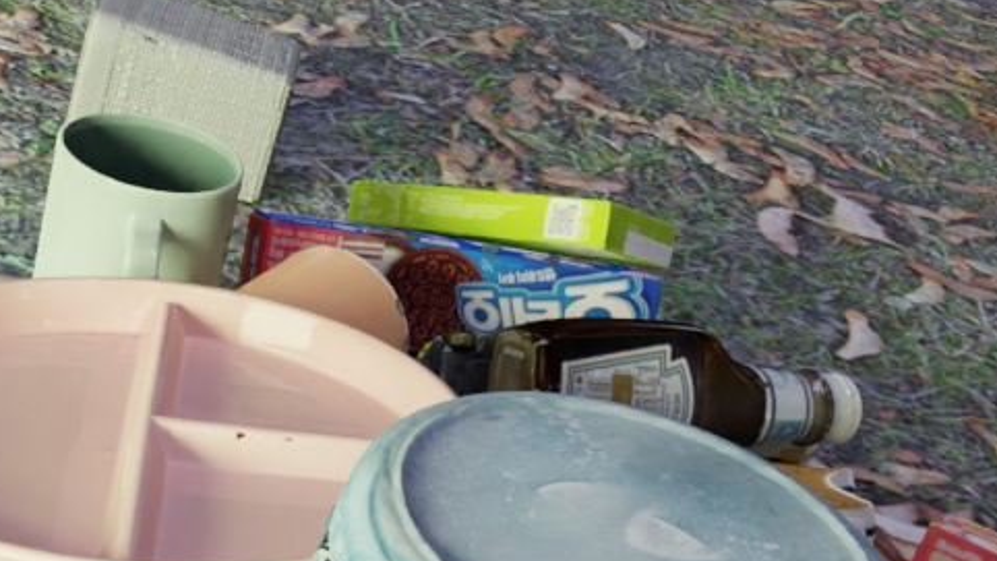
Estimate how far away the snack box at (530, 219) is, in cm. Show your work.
Endpoints: (349, 190), (675, 242)
Real size ≈ 17.6 cm
Size in the image = √((675 − 349)² + (242 − 190)²) = 330 px
Focal length ≈ 1900 px
Depth = focal length × real size ÷ size in the image = 1900 × 17.6 ÷ 330 = 101.3 cm
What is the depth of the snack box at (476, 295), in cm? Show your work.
Endpoints: (243, 255), (658, 317)
Real size ≈ 21.0 cm
Size in the image = √((658 − 243)² + (317 − 255)²) = 420 px
Depth = focal length × real size ÷ size in the image = 1900 × 21.0 ÷ 420 = 95.0 cm
